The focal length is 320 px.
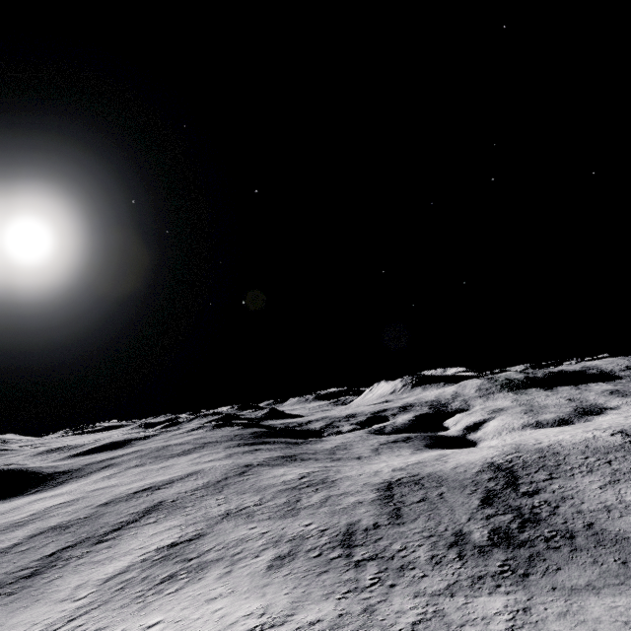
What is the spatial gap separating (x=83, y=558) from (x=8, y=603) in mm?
8473

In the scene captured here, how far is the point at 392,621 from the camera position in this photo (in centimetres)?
2120

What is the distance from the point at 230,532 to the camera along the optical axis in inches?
1654

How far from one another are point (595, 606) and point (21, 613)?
52103mm

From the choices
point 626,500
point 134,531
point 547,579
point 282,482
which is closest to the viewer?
point 547,579

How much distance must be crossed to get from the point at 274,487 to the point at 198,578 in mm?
27718

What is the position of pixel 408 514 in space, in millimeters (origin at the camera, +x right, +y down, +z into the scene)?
(11739, 25030, 39750)

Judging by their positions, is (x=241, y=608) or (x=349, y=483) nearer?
(x=241, y=608)

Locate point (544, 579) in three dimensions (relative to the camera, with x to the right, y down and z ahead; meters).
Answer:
(18.40, 21.17, 25.33)

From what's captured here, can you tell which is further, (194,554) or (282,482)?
(282,482)

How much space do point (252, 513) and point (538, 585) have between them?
36492mm

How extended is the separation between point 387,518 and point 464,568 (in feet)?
41.6

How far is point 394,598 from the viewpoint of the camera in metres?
24.1

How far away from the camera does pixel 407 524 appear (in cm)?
3722

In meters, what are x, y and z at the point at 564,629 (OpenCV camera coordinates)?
(15.40, 19.42, 19.52)

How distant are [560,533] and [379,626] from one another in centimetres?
2314

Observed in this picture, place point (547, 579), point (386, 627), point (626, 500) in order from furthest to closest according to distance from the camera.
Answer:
point (626, 500), point (547, 579), point (386, 627)

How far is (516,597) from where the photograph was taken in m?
23.4

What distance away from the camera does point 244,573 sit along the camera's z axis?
3092cm

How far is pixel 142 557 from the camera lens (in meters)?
39.9

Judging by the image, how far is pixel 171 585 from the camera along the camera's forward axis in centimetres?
3152

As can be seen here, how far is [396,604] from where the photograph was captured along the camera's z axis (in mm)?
23281
